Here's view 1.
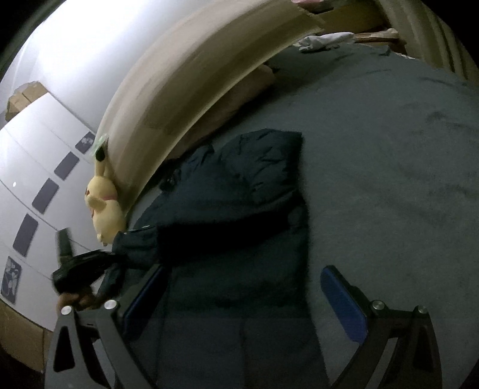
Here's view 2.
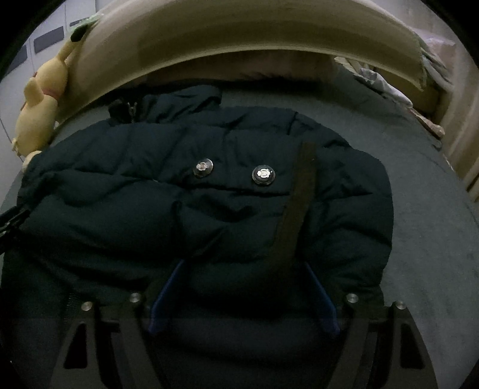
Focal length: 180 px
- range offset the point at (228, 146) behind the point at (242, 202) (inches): 0.8
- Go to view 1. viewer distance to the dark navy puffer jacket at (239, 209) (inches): 8.3
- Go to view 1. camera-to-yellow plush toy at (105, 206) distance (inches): 22.4
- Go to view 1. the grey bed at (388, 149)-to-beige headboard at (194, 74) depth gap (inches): 9.2
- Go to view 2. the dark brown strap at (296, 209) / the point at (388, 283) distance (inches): 4.7
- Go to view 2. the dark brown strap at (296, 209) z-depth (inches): 4.4
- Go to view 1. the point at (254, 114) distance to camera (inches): 18.1
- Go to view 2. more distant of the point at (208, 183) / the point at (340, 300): point at (208, 183)
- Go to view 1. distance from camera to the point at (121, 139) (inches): 21.6
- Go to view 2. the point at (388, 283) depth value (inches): 4.5
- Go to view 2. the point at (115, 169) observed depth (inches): 5.1
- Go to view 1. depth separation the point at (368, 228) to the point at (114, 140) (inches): 16.5
